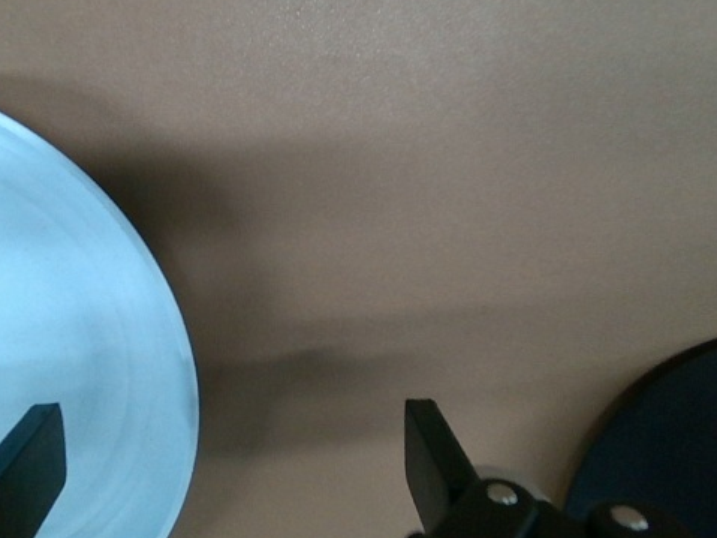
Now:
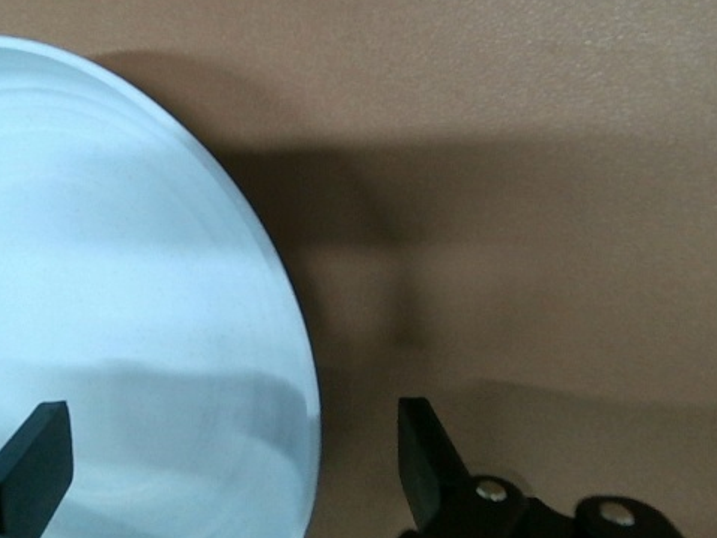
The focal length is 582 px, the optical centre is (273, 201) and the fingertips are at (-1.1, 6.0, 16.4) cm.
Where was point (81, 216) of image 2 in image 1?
out of view
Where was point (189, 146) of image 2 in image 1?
[46, 158]
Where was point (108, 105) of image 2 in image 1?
out of view
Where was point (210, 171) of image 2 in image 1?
[74, 176]
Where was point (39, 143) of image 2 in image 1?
out of view
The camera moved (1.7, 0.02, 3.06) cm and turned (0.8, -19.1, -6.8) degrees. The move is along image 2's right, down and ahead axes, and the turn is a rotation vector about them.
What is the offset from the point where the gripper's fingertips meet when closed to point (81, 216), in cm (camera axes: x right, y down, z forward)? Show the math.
Match in image 1: out of view, so can't triangulate
Depth ≈ 19.0 cm
Right of the camera = (x - centre x) × depth / focal length = (81 - 273) × 19.0 / 582 = -6.3 cm
Down from the camera = (y - centre y) × depth / focal length = (216 - 201) × 19.0 / 582 = 0.5 cm
Offset = (right, down, depth) - fingertips = (-6.3, 0.5, 19.0) - (-1.1, 6.0, 16.4) = (-5.2, -5.5, 2.6) cm
Is that point where the fingertips would close? no
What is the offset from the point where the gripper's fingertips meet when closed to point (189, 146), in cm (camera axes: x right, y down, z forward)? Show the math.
Match in image 1: (46, 158)
Lens distortion: small
With the camera's turn undone = (46, 158) rotated by (-0.8, 19.1, 6.8) degrees = (256, 155)
Shift in x = 256 - 189 = 67 px
Pixels from centre = 256 - 273 = -17 px
Depth = (focal length × move right - pixels from centre × move ahead) / shift = (582 × 1.7 - (-17) × 3.06) / 67 = (989.4 - (-52.02)) / 67 = 1041.42 / 67 = 15.5 cm
Right of the camera = (x - centre x) × depth / focal length = (189 - 273) × 15.5 / 582 = -2.2 cm
Down from the camera = (y - centre y) × depth / focal length = (146 - 201) × 15.5 / 582 = -1.5 cm
Offset = (right, down, depth) - fingertips = (-2.2, -1.5, 15.5) - (-1.1, 6.0, 16.4) = (-1.1, -7.5, -0.9) cm
Is that point where the fingertips would close? no
